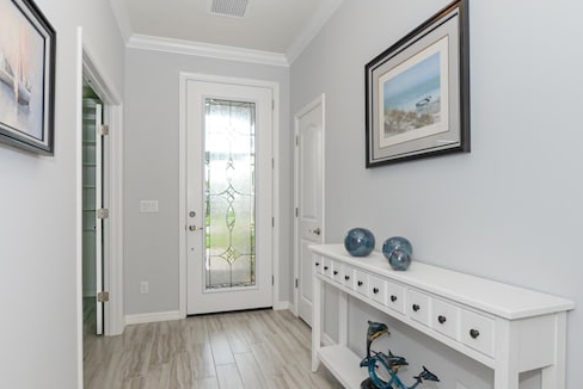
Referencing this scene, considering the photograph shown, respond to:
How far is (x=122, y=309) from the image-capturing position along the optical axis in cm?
321

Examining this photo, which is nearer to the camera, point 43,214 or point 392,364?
point 43,214

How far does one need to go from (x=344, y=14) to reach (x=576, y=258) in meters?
2.21

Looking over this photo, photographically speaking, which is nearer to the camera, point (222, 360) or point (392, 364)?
point (392, 364)

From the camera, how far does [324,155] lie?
114 inches

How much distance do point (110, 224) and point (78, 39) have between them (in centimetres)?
169

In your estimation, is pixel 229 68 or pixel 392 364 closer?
pixel 392 364

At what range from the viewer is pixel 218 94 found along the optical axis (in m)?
3.65

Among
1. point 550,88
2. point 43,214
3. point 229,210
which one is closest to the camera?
point 550,88

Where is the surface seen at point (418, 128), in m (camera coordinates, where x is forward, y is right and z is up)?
(1.75, 0.62, 0.32)

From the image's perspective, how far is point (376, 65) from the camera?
2.13 meters

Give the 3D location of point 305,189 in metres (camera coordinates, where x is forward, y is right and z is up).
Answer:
(3.40, 0.13, 0.05)

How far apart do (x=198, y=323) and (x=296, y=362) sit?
47.8 inches

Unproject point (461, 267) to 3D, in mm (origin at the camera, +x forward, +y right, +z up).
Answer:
(1502, 718, -311)

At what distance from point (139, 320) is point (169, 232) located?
0.87m

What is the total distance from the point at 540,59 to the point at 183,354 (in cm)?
276

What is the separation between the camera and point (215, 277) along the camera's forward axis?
3637mm

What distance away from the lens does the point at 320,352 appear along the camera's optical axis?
2321 mm

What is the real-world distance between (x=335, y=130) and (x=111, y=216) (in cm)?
204

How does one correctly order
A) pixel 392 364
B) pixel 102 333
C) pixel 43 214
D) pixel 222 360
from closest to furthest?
pixel 43 214 → pixel 392 364 → pixel 222 360 → pixel 102 333

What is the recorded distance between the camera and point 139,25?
10.5 feet

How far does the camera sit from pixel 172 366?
2484mm

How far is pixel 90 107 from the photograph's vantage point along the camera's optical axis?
3.24 m
